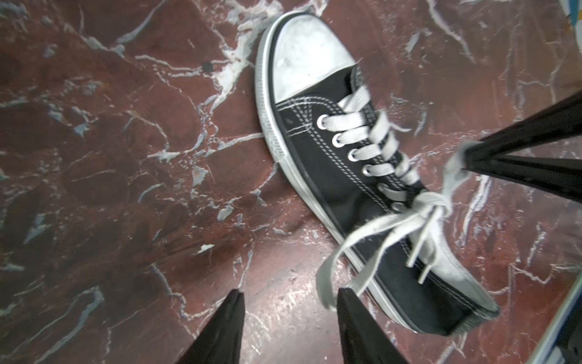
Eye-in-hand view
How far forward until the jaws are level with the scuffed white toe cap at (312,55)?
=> ~9.8 centimeters
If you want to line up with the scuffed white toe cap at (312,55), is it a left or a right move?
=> Right
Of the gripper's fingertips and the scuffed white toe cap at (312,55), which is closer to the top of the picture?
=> The scuffed white toe cap at (312,55)
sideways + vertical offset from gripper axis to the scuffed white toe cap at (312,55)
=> 1.5 centimeters to the right, 9.7 centimeters up
